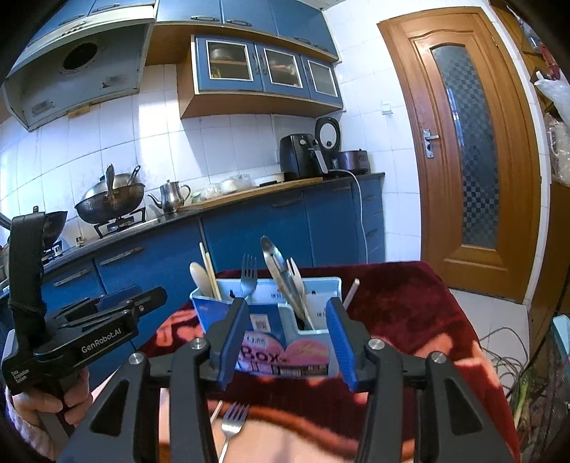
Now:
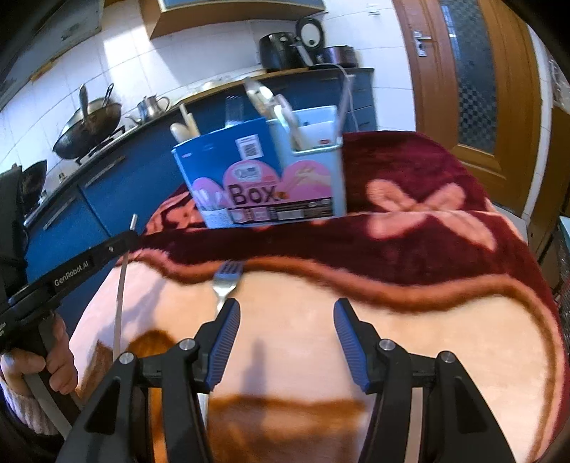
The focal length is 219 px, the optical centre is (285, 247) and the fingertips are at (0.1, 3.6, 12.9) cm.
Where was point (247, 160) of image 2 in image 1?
[257, 331]
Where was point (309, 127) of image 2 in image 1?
[316, 296]
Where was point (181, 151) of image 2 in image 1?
[198, 302]
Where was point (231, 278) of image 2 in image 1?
[236, 423]
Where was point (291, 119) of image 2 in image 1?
[300, 287]
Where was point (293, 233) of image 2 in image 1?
[291, 391]
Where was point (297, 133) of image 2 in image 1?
[304, 300]
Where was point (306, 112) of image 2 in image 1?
[314, 282]
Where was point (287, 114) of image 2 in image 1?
[297, 283]
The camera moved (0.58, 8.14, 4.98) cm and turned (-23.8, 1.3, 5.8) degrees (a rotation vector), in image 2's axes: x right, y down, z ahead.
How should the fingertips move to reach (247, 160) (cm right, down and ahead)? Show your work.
In image 1: (257, 331)
Lens distortion: too large to triangulate
Estimated depth: about 19.9 cm
Right of the camera: about -3.8 cm
Down from the camera: about -8.5 cm
Offset = (right, down, depth) - fingertips = (-3.8, -8.5, 19.9) - (0.1, 3.6, 12.9) = (-3.9, -12.1, 7.0) cm
Between the fingers? no
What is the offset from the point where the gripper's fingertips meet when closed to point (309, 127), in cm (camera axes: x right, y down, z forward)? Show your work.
In image 1: (316, 296)
Lens distortion: too large to triangulate
Estimated depth: about 22.3 cm
Right of the camera: about 2.8 cm
Down from the camera: about -13.7 cm
Offset = (right, down, depth) - fingertips = (2.8, -13.7, 22.3) - (0.1, 3.6, 12.9) = (2.7, -17.3, 9.4) cm
Between the fingers? no
